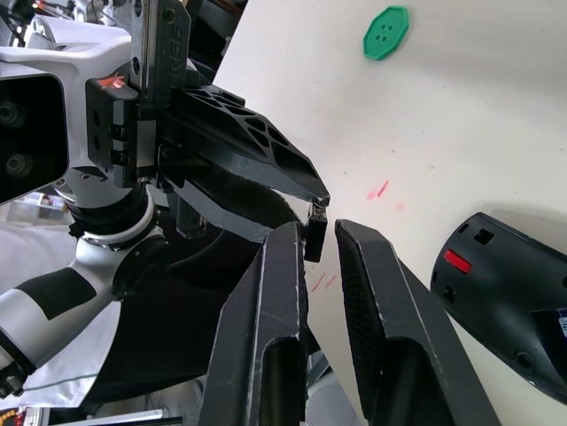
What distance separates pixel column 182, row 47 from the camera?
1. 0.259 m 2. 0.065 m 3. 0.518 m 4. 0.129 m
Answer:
4. 0.129 m
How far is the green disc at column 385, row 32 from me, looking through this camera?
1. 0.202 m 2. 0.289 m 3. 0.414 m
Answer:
2. 0.289 m
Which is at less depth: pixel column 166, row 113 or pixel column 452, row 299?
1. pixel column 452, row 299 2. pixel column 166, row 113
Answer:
2. pixel column 166, row 113
